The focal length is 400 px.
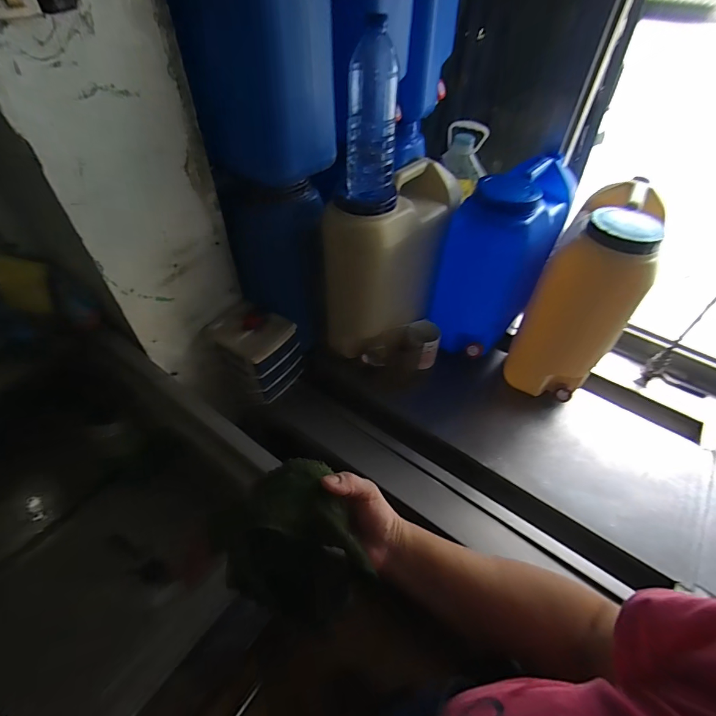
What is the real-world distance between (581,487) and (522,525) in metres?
0.168

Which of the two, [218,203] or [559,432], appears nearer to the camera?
[218,203]

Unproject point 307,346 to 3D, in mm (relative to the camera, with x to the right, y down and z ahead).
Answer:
(-120, -27, 949)

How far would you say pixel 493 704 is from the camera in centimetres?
24.8

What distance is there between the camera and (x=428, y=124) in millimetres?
1520

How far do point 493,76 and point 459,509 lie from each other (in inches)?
52.37

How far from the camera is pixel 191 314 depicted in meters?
0.846

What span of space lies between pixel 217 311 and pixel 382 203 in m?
0.445

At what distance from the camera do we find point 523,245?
78.6 cm

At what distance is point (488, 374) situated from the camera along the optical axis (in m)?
0.994

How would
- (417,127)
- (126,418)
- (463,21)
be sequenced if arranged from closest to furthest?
(126,418) → (417,127) → (463,21)

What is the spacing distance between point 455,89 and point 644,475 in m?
1.333

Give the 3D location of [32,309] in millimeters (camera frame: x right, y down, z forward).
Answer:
(-610, -91, 744)

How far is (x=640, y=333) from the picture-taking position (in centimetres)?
110.4

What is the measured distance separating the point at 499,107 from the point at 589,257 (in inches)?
37.05

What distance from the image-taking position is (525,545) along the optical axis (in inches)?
29.69

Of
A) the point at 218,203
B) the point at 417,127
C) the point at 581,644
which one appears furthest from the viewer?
the point at 417,127

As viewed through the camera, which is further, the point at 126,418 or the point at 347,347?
the point at 347,347

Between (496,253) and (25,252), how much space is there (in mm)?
926

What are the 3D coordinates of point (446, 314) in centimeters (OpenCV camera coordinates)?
(22.2, -10.9, 99.1)

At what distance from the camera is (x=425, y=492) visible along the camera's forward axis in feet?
2.802

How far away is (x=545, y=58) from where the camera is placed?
1.194m

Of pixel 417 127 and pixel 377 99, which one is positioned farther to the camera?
pixel 417 127
